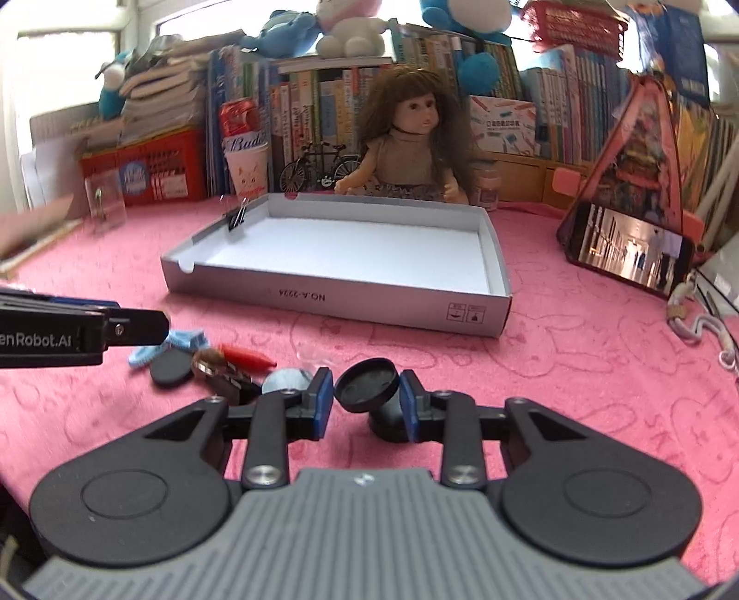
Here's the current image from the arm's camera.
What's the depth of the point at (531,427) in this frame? Around 7.1 centimeters
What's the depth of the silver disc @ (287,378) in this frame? Around 19.1 centimeters
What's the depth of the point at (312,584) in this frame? Around 3.2 centimeters
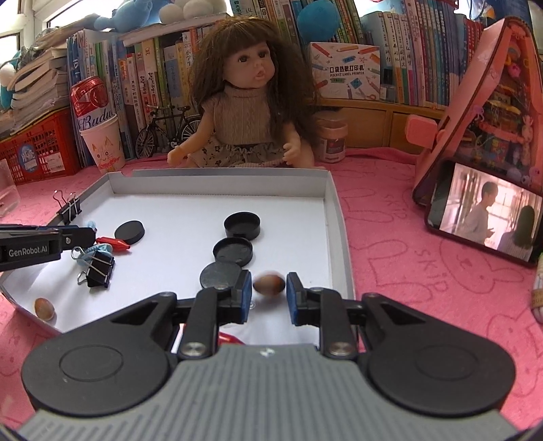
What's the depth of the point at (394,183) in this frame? Around 31.8 centimeters
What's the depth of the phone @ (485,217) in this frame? Around 19.0 centimeters
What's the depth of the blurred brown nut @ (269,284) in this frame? Around 17.0 centimeters
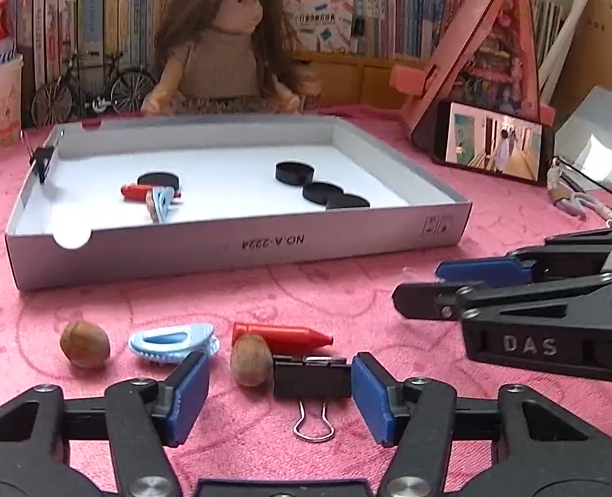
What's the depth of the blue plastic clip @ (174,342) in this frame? Around 18.1 centimeters
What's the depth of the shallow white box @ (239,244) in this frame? Around 24.3 centimeters
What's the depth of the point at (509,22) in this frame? Around 44.8 centimeters
